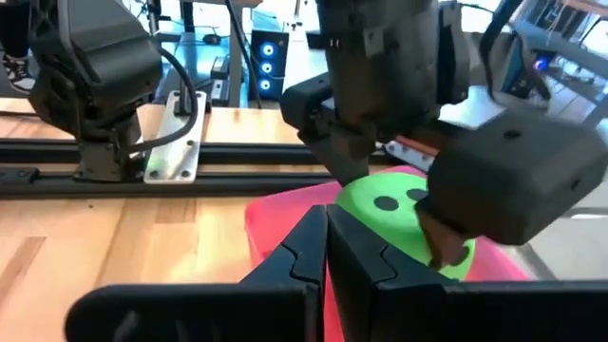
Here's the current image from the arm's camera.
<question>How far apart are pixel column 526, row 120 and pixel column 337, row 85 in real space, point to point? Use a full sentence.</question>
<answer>As the crow flies, pixel column 526, row 120 to pixel column 337, row 85 is 8.6 cm.</answer>
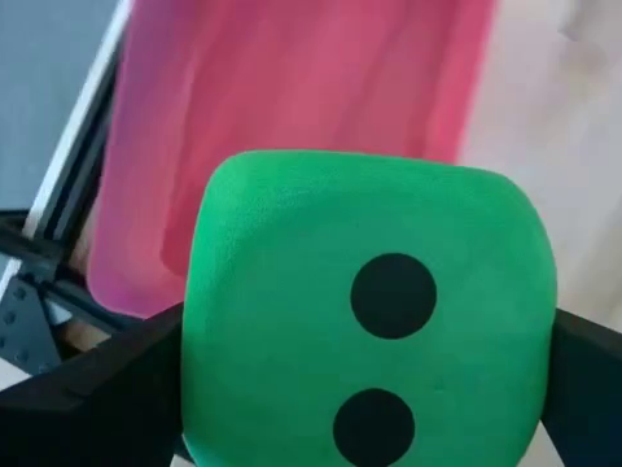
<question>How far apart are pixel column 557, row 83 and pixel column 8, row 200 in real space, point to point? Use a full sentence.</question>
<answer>As the crow flies, pixel column 557, row 83 to pixel column 8, row 200 is 143.5 cm.</answer>
